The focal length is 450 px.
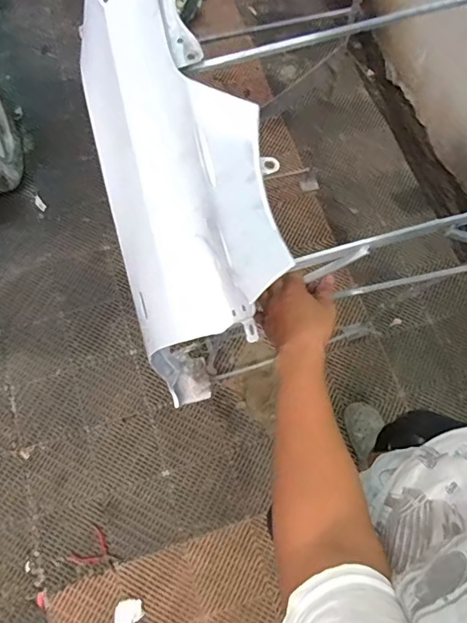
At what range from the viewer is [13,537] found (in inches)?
50.70

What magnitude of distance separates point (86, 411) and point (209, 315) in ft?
3.286

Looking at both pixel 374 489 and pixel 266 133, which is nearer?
pixel 374 489

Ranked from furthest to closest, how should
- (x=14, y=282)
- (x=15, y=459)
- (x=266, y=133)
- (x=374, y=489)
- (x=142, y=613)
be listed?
1. (x=266, y=133)
2. (x=14, y=282)
3. (x=15, y=459)
4. (x=142, y=613)
5. (x=374, y=489)

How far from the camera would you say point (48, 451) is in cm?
137.0

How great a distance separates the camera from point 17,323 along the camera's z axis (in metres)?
1.484

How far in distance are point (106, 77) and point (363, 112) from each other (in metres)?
1.288

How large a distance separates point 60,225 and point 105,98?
2.953 ft

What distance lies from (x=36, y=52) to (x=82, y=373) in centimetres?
137.8

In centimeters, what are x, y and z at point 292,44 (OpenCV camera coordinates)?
(8.8, -39.5, 66.4)

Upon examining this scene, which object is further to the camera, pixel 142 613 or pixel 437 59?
pixel 437 59

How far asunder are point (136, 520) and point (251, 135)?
1.182 metres

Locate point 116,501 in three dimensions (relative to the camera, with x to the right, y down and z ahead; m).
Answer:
(-0.346, 0.562, 1.327)

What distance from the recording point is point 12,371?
4.737 ft

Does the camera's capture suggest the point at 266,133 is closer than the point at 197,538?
No

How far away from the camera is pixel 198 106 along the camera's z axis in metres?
0.551

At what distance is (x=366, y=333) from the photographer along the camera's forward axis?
1501 millimetres

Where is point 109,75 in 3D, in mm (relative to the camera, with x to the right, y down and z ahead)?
(-214, -407, 775)

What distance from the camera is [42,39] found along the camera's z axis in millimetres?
1861

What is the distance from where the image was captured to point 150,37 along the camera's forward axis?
631 millimetres

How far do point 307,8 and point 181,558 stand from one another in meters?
2.276

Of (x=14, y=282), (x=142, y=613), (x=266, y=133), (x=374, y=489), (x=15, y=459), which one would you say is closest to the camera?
(x=374, y=489)

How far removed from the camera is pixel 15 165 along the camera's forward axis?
1600 millimetres
